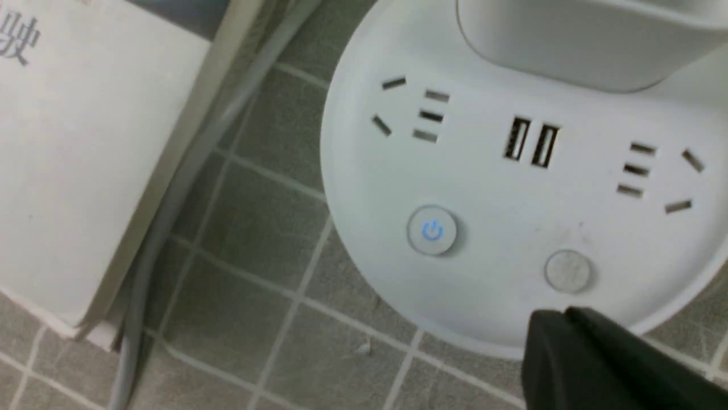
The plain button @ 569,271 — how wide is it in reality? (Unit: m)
0.014 metres, roughly.
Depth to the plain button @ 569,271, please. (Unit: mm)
Approximately 157 millimetres.
